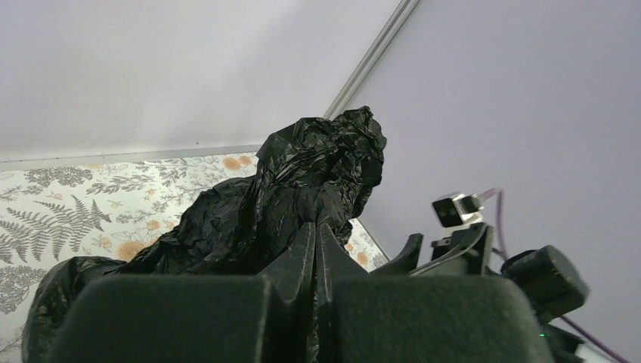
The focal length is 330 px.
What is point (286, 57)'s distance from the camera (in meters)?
0.66

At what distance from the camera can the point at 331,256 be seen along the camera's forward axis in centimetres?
9.9

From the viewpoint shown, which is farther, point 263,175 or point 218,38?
point 218,38

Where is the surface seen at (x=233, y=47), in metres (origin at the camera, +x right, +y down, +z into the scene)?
(-0.153, -0.239, 0.562)

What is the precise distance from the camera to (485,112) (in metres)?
0.67

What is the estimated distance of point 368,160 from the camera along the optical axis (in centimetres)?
19.6

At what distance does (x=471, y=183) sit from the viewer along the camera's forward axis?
2.327 feet

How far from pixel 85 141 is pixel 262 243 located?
526 millimetres

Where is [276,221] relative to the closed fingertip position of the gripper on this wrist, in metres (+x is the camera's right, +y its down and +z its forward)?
(-0.021, 0.000, 0.016)

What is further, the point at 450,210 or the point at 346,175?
the point at 450,210

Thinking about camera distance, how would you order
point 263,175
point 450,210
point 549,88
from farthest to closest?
point 549,88 > point 450,210 > point 263,175

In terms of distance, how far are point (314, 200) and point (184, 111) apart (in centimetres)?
53.1

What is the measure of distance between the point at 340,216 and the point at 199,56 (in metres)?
0.49

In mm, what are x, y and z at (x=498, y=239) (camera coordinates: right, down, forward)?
(378, 116, 691)

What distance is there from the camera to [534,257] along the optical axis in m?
0.30

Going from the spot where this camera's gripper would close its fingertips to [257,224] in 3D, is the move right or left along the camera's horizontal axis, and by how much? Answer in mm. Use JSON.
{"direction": "left", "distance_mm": 31}

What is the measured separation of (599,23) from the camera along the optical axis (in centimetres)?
53.7

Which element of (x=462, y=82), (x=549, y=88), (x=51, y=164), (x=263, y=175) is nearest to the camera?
(x=263, y=175)

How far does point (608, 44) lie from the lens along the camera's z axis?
53.5cm

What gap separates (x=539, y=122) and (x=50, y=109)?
818mm

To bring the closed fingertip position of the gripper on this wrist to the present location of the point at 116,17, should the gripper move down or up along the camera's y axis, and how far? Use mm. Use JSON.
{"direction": "up", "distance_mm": 237}

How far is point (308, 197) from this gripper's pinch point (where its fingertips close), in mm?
21

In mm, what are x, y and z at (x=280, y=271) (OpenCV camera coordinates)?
(-11, 23, 87)

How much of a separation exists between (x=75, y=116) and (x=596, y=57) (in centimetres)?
85.1

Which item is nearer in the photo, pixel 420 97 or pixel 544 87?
pixel 544 87

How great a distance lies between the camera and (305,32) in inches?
24.97

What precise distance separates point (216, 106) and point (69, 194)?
29.1 centimetres
